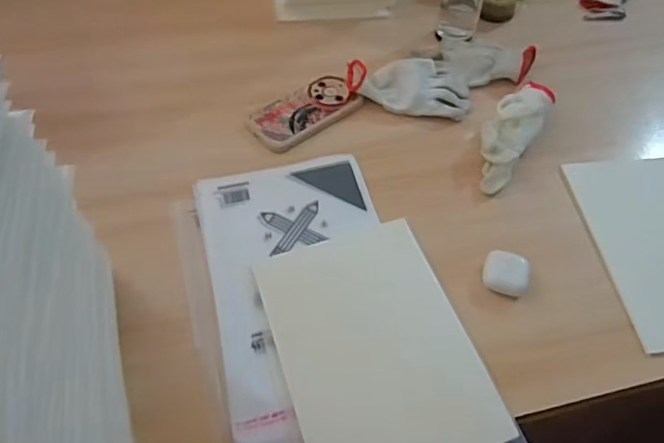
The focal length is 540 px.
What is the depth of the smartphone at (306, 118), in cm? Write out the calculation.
Opposite edges: (255, 137), (347, 86)
Real size across the line of sight: about 15.2 cm
Size in pixels = sqrt((347 - 255)^2 + (137 - 86)^2) = 105 px
Distance = focal length * real size / size in pixels = 540 * 15.2 / 105 = 78.2 cm
